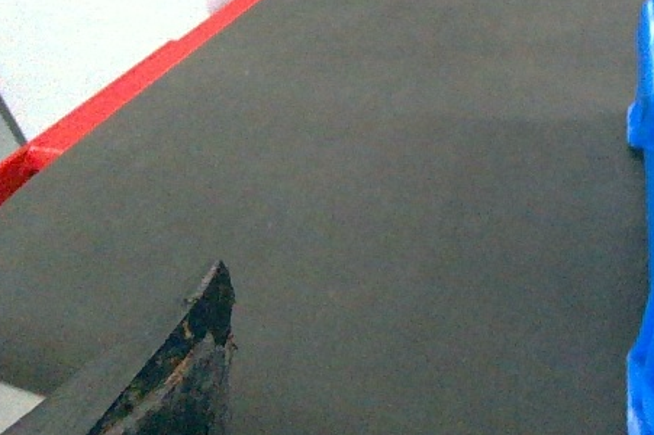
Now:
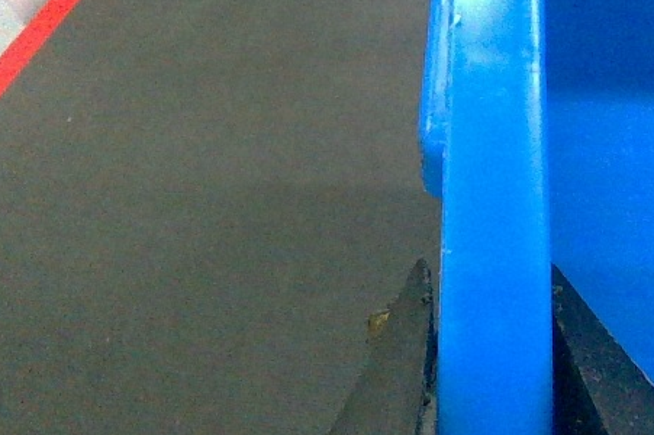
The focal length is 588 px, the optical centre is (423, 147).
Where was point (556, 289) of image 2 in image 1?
on the gripper
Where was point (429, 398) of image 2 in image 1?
on the gripper
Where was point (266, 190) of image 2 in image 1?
[423, 130]
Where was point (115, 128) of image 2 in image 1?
[286, 81]
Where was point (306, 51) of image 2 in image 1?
[459, 45]
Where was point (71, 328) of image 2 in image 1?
[242, 206]
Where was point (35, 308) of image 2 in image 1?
[210, 189]
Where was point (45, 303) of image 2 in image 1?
[219, 187]
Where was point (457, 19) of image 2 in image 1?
moved
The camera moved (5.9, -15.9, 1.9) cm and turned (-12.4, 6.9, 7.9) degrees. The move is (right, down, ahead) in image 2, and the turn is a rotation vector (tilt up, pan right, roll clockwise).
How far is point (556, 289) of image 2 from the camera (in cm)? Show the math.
Match in image 1: it moves with the camera, so can't triangulate
Depth ≈ 8.5 cm
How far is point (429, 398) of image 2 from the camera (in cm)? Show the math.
Match in image 1: it moves with the camera, so can't triangulate
Depth ≈ 7.8 cm
